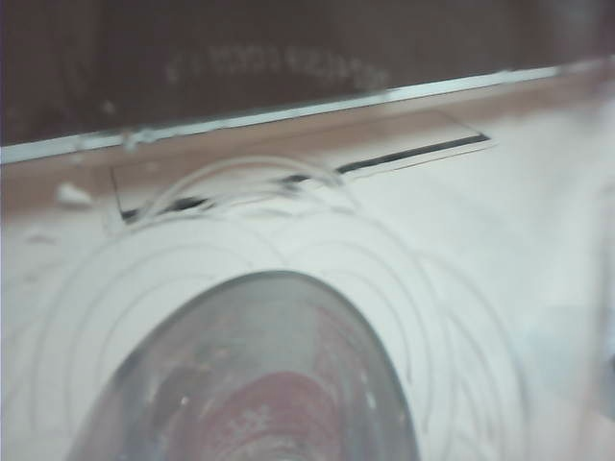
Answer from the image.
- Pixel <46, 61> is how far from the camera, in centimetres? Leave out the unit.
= 37.5
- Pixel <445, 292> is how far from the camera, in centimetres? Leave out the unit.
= 28.3
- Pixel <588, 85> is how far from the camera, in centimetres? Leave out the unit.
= 63.9
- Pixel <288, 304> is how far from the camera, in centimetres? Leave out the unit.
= 27.0
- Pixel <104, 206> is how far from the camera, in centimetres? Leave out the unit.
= 35.9
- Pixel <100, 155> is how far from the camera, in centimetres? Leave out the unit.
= 43.2
